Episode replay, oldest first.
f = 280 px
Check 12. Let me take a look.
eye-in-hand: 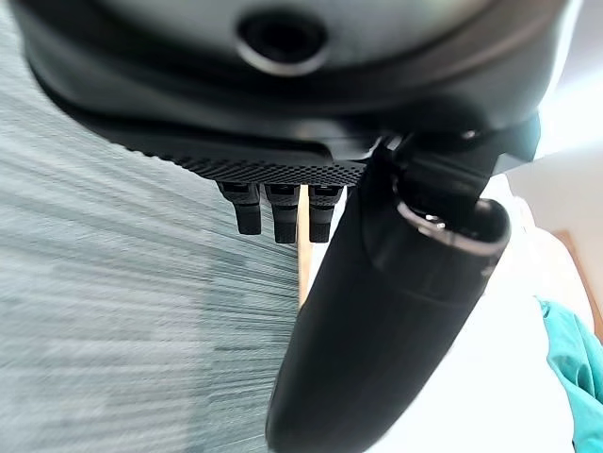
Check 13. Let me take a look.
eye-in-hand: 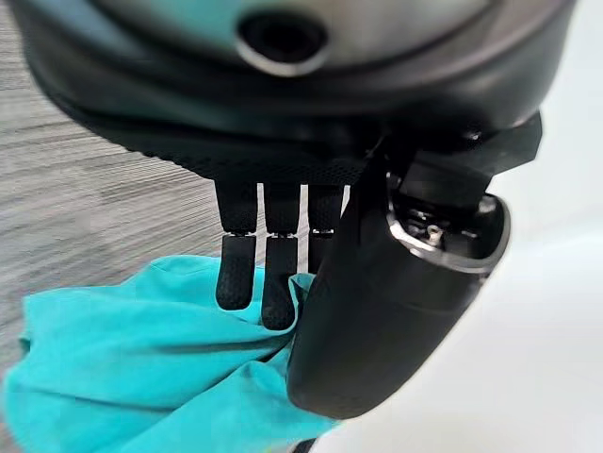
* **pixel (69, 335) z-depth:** 0.175 m.
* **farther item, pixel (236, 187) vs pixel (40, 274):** Pixel (40, 274).
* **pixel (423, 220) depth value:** 0.070 m.
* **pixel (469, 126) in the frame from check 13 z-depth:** 0.060 m.
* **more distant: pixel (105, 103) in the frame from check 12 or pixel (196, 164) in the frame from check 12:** Pixel (196, 164) in the frame from check 12.
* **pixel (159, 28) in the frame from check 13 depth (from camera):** 0.044 m.
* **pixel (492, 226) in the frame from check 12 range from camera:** 0.064 m.
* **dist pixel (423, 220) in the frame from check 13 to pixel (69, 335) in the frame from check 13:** 0.217 m.
